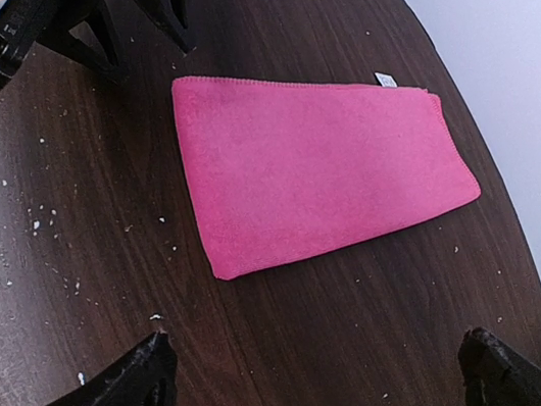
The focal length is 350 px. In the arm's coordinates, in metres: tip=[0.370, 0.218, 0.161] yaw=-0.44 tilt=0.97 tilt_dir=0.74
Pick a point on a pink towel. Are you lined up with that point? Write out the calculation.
Pink towel: pixel (303, 171)
Where the gripper would land if it went straight down: (213, 337)
Gap right in the picture ~ 0.057 m
Gap up in the picture ~ 0.127 m
Picture right, in the arm's axes = (cos(yaw), sin(yaw)) = (cos(-0.44), sin(-0.44)) = (0.905, -0.426)
Picture up, in the arm's axes = (-sin(yaw), cos(yaw)) = (0.426, 0.905)
Move = gap right * picture right + gap up * picture up = 0.057 * (0.905, -0.426) + 0.127 * (0.426, 0.905) = (0.106, 0.091) m
Goal = tip + move = (0.370, 0.218) + (0.106, 0.091) = (0.476, 0.309) m
Distance to move = sqrt(0.106**2 + 0.091**2) = 0.140 m
Lined up (within 0.02 m)? 0.140 >= 0.02, so no
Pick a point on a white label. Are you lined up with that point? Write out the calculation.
White label: pixel (387, 81)
Where the gripper would land if it went straight down: (213, 337)
Gap right in the picture ~ 0.168 m
Gap up in the picture ~ 0.272 m
Picture right, in the arm's axes = (cos(yaw), sin(yaw)) = (cos(-0.44), sin(-0.44)) = (0.905, -0.426)
Picture up, in the arm's axes = (-sin(yaw), cos(yaw)) = (0.426, 0.905)
Move = gap right * picture right + gap up * picture up = 0.168 * (0.905, -0.426) + 0.272 * (0.426, 0.905) = (0.268, 0.175) m
Goal = tip + move = (0.370, 0.218) + (0.268, 0.175) = (0.638, 0.393) m
Distance to move = sqrt(0.268**2 + 0.175**2) = 0.320 m
Lined up (within 0.02 m)? 0.320 >= 0.02, so no
